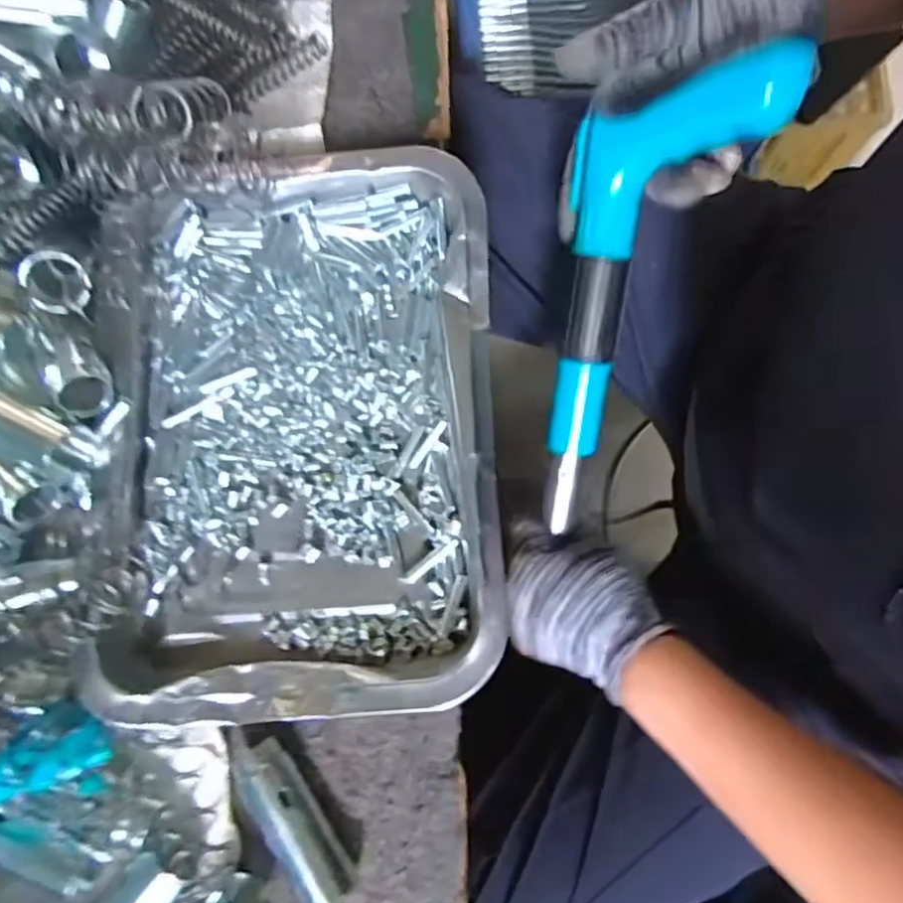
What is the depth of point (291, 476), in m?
0.285
